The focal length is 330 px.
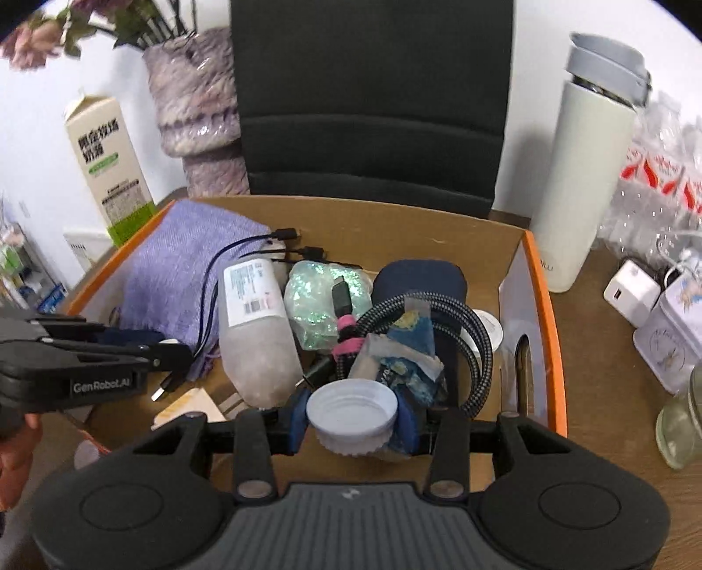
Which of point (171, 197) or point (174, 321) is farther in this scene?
point (171, 197)

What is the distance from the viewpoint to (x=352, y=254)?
0.280 m

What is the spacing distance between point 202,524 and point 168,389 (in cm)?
20.2

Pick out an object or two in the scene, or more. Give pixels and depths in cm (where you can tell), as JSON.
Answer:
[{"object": "larger white lid", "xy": [352, 415], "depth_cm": 11.5}, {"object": "coiled cable", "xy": [461, 333]}]

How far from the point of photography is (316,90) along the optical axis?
23.9cm

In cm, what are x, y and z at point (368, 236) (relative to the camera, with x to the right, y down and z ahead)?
(1.3, -6.6, 26.3)

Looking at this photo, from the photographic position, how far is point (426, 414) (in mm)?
102

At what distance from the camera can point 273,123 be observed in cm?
27.2

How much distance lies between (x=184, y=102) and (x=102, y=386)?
0.990 feet

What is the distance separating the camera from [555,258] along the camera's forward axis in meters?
0.245

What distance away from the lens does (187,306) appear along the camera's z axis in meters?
0.226

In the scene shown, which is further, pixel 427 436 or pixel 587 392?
pixel 587 392

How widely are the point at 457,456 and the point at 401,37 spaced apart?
274mm

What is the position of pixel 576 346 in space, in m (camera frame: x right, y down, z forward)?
(0.189, 0.025, 0.228)

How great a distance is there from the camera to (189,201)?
26.1 cm

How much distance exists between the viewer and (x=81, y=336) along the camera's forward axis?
0.163 meters

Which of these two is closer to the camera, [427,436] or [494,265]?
[427,436]

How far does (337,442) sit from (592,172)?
0.249 meters
